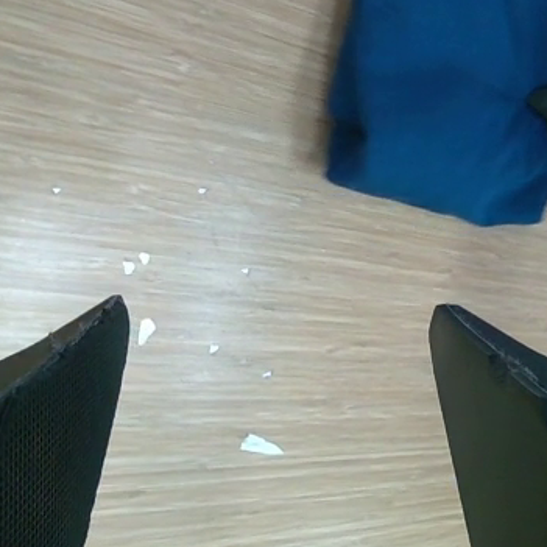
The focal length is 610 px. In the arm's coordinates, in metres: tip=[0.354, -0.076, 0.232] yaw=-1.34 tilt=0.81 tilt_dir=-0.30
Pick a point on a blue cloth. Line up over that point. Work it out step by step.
Blue cloth: pixel (488, 3)
Spot straight below the gripper: (98, 197)
Gap right in the picture ≈ 0.250 m
Gap up in the picture ≈ 0.118 m
Picture right, in the arm's axes = (cos(yaw), sin(yaw)) = (cos(-1.34), sin(-1.34)) = (0.229, -0.973)
Picture up, in the arm's axes = (-sin(yaw), cos(yaw)) = (0.973, 0.229)
Move = gap right × picture right + gap up × picture up = 0.250 × (0.229, -0.973) + 0.118 × (0.973, 0.229) = (0.172, -0.216) m
Target = tip + move = (0.354, -0.076) + (0.172, -0.216) = (0.526, -0.292) m
Length of the move = √(0.172² + (-0.216)²) = 0.276 m
Lined up to begin with (within 0.02 m)? 0.276 ≥ 0.02, so no
